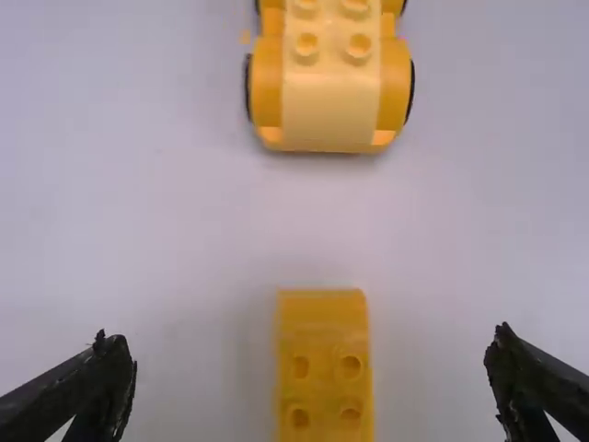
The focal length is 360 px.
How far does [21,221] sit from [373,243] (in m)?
0.14

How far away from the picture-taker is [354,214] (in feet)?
0.48

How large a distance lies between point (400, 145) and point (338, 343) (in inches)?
3.33

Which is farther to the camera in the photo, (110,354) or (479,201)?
(479,201)

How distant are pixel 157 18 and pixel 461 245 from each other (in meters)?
0.16

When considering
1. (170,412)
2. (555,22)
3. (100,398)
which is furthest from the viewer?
(555,22)

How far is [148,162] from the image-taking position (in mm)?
149

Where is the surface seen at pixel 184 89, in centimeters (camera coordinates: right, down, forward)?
(-5.1, -5.8, 15.3)

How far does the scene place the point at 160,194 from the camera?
14.7 cm

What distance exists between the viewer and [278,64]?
4.60 inches

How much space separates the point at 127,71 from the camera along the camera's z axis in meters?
0.15

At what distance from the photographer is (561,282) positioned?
0.469 ft

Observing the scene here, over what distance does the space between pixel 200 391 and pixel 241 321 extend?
0.03 metres

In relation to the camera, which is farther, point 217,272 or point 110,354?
point 217,272

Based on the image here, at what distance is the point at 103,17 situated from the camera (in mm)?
158

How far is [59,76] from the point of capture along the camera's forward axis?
0.15 m

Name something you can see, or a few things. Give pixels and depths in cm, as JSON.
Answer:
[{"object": "block", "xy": [325, 368], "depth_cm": 11.5}]

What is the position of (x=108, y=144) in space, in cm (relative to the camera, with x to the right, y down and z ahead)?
(-8.2, -3.4, 15.0)
